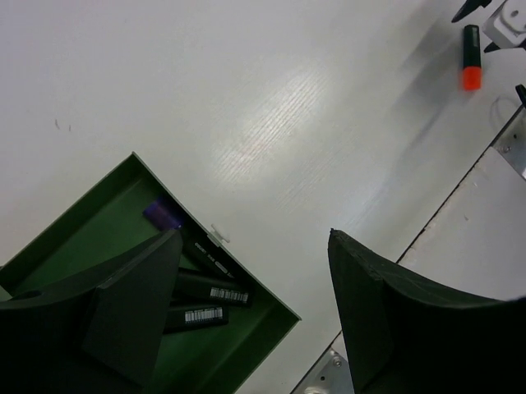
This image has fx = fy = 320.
**What's the z-distance of the green tray at (209, 360) from the camera in inches? Number only.**
11.5

**Relative to my gripper, is the green tray at (209, 360) on the left or the right?**
left

